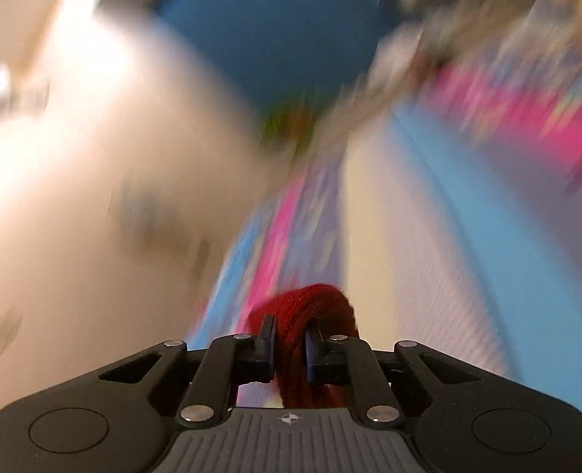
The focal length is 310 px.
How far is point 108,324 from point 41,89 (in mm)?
1848

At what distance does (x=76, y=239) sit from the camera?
1504mm

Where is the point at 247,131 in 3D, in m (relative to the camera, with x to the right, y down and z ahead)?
(-0.283, -0.694, 1.987)

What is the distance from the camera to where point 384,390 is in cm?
6.4

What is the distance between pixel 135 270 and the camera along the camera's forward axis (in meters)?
1.735

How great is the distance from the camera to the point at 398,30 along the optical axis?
1.700 metres

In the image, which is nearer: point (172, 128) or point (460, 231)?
point (460, 231)

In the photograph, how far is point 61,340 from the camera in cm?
116.9

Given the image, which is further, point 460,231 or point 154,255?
point 154,255

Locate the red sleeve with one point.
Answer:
(315, 302)

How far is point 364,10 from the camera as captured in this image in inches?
66.22

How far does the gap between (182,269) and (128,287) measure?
1.463ft

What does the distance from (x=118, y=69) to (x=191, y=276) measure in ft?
5.034

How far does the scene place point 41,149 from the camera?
1.534 metres

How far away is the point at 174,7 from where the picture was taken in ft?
6.105

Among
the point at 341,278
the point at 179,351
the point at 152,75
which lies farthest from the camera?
the point at 152,75

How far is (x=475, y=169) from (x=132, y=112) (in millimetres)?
1956

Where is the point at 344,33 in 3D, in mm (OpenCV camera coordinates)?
(360, -1382, 1808)
